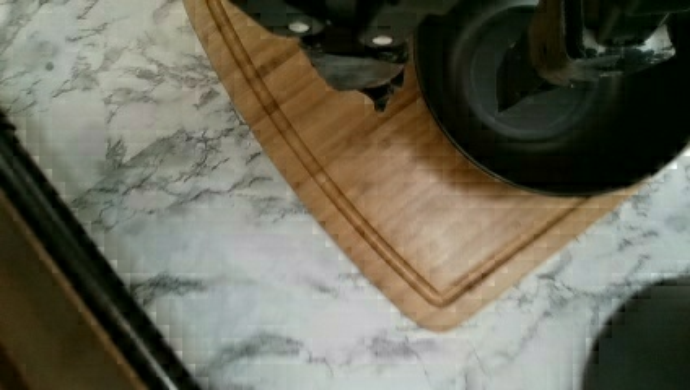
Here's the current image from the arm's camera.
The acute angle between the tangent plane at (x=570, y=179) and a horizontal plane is 67°.
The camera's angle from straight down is 2°.
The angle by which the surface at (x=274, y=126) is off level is 2°.
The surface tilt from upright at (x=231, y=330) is 90°.
